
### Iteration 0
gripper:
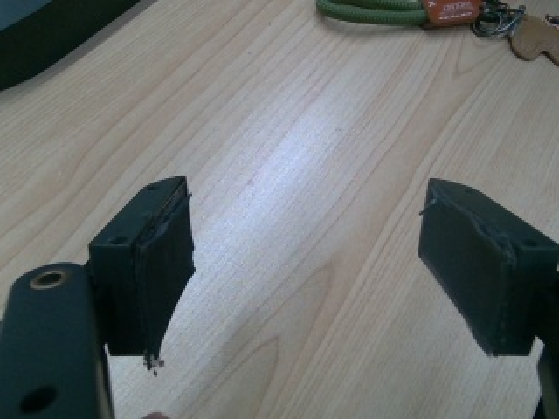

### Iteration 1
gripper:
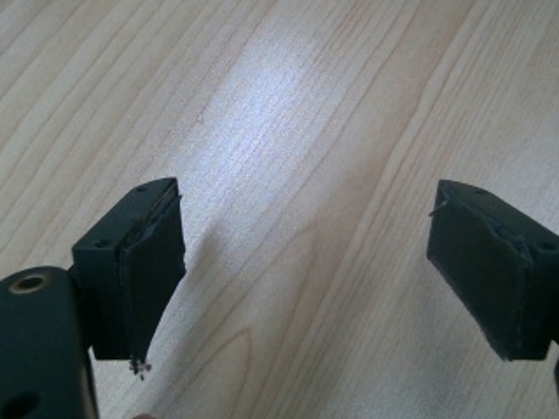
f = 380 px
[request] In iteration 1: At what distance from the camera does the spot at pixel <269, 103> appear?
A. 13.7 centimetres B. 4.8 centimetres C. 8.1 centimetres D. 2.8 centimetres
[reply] A
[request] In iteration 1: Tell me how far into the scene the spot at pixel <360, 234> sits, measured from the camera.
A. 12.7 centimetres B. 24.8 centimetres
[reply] A
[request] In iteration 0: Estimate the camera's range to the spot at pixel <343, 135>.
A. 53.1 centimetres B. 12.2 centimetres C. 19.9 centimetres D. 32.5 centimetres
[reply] C
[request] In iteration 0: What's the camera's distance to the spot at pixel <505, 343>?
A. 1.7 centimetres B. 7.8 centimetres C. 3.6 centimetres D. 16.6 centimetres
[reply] B
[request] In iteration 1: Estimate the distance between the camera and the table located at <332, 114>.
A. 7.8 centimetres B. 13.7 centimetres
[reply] B
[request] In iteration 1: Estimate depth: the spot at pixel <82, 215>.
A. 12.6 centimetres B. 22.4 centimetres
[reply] A
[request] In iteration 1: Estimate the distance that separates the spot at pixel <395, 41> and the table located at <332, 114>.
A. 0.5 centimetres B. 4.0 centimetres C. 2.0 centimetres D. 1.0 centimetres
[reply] B
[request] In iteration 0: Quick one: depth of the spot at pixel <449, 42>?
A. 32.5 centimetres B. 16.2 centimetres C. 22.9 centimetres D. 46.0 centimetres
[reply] C
